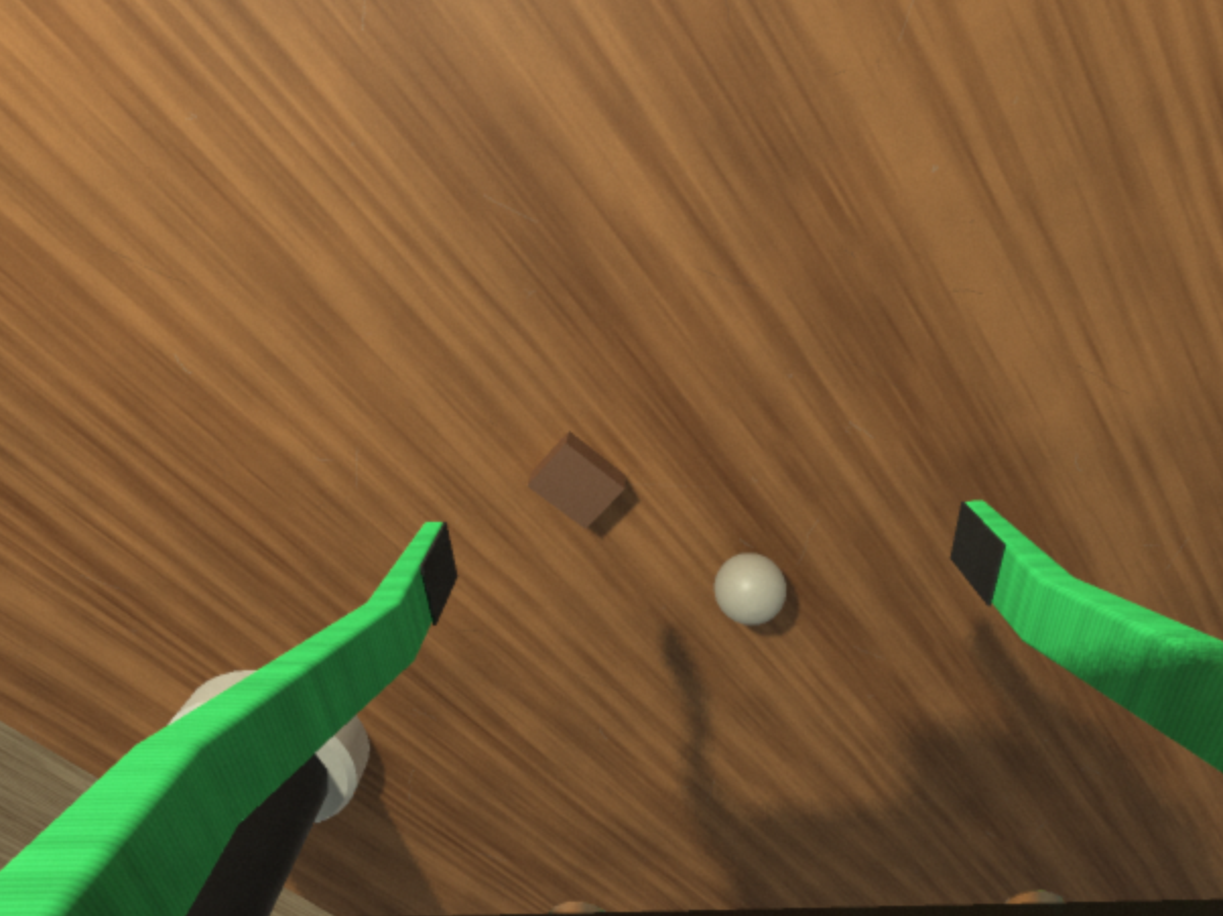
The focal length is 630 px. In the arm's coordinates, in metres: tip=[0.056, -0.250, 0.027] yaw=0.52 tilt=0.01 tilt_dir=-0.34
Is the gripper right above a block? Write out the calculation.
Block: pixel (577, 480)
Spot straight below the gripper: (672, 379)
Gap right in the picture ~ -0.038 m
Gap up in the picture ~ -0.035 m
Picture right, in the arm's axes = (cos(yaw), sin(yaw)) = (cos(0.52), sin(0.52)) = (0.868, 0.497)
Picture up, in the arm's axes = (-sin(yaw), cos(yaw)) = (-0.497, 0.868)
Move = gap right * picture right + gap up * picture up = -0.038 * (0.868, 0.497) + (-0.035) * (-0.497, 0.868) = (-0.016, -0.049) m
Target = tip + move = (0.056, -0.250) + (-0.016, -0.049) = (0.040, -0.299) m
Length of the move = sqrt((-0.016)**2 + (-0.049)**2) = 0.052 m
Lined up (within 0.02 m)? 0.052 >= 0.02, so no
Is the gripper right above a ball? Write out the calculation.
Ball: pixel (750, 590)
Spot straight below the gripper: (672, 379)
Gap right in the picture ~ 0.026 m
Gap up in the picture ~ -0.079 m
Picture right, in the arm's axes = (cos(yaw), sin(yaw)) = (cos(0.52), sin(0.52)) = (0.868, 0.497)
Picture up, in the arm's axes = (-sin(yaw), cos(yaw)) = (-0.497, 0.868)
Move = gap right * picture right + gap up * picture up = 0.026 * (0.868, 0.497) + (-0.079) * (-0.497, 0.868) = (0.062, -0.056) m
Target = tip + move = (0.056, -0.250) + (0.062, -0.056) = (0.118, -0.306) m
Length of the move = sqrt(0.062**2 + (-0.056)**2) = 0.084 m
Lined up (within 0.02 m)? 0.084 >= 0.02, so no
